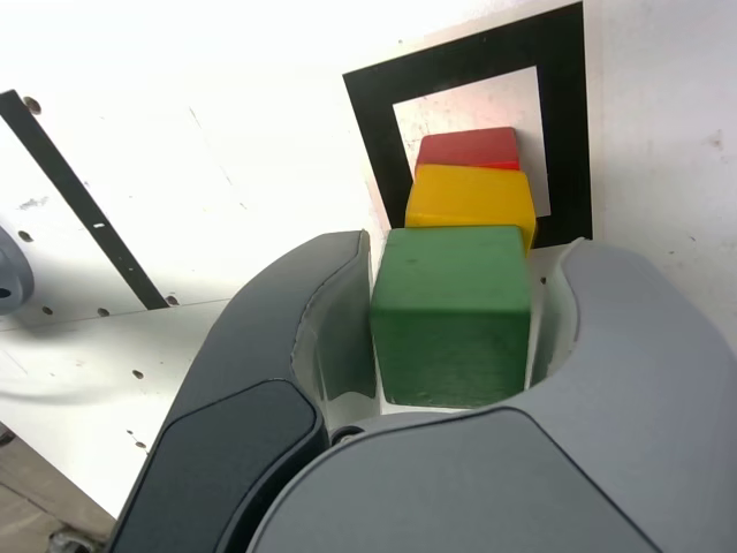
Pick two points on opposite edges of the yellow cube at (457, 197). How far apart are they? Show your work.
Real span: about 4.1 cm
Endpoints: (413, 188), (535, 213)
Span in the image = sqrt((535 - 413)^2 + (213 - 188)^2) = 125 px
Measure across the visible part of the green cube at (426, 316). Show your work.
Real span: about 3.8 cm
Endpoints: (371, 316), (530, 316)
Span in the image = 530 - 371 = 159 px
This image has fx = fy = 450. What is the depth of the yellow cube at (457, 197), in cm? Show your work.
Distance = focal length * real span / span in the image = 450 * 4.1 / 125 = 14.8 cm
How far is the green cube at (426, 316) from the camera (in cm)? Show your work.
Distance = focal length * real span / span in the image = 450 * 3.8 / 159 = 10.8 cm
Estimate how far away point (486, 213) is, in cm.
14.0
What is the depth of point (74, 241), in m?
0.290
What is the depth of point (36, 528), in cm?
237.5
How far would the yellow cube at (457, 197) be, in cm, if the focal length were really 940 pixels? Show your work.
Distance = focal length * real span / span in the image = 940 * 4.1 / 125 = 30.8 cm
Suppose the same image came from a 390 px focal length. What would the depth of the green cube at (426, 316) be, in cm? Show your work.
Distance = focal length * real span / span in the image = 390 * 3.8 / 159 = 9.3 cm
